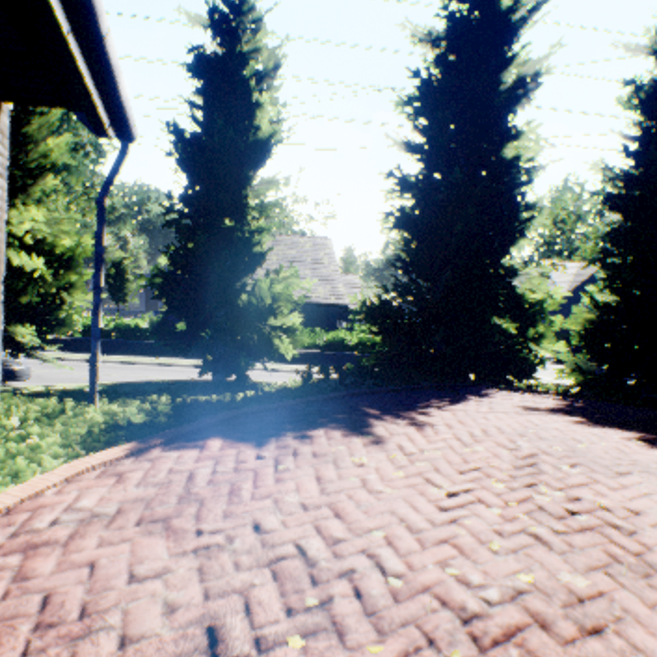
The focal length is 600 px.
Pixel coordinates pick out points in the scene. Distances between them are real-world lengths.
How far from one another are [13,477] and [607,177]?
16148 millimetres

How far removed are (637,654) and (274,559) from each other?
1.73m

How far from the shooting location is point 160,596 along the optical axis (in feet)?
9.05

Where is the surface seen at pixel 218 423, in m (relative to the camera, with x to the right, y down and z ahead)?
(-1.20, 1.03, 6.27)

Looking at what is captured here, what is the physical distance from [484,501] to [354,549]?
1415 mm

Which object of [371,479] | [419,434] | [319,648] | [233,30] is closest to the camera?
[319,648]

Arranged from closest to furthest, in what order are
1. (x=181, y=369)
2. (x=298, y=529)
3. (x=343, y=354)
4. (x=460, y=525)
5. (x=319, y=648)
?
(x=319, y=648)
(x=298, y=529)
(x=460, y=525)
(x=181, y=369)
(x=343, y=354)

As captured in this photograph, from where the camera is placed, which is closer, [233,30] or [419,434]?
[419,434]

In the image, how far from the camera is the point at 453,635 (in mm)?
2699

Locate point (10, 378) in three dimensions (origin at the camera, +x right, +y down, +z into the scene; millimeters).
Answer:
(-9413, 1507, 16577)

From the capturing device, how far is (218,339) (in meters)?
13.7

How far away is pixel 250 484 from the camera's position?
444cm

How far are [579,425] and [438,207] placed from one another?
23.9ft

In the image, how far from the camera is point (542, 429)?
746 centimetres

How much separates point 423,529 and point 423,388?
6.87m

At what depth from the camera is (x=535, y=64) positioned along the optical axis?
536 inches

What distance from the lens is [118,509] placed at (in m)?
3.76

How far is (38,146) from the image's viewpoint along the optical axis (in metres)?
12.6

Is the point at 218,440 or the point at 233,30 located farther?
the point at 233,30

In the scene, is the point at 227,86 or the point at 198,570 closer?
the point at 198,570

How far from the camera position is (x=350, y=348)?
108ft

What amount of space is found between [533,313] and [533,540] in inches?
405

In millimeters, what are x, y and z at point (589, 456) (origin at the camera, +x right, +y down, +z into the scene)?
(2462, 1252, 5989)
